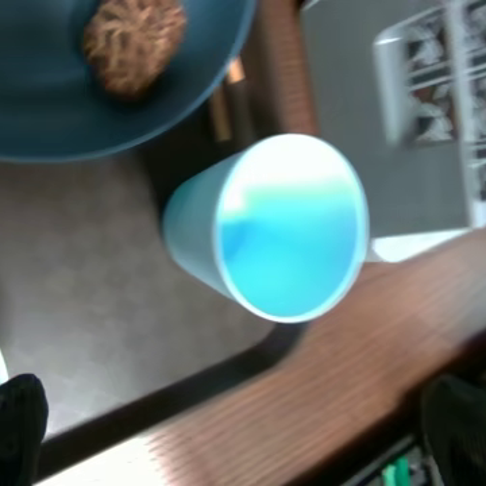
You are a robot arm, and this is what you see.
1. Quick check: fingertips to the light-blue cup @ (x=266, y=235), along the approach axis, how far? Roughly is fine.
15cm
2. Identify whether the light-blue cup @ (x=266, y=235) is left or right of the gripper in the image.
Right
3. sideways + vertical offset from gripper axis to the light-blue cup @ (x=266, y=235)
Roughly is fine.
Right: 2cm, then down: 3cm
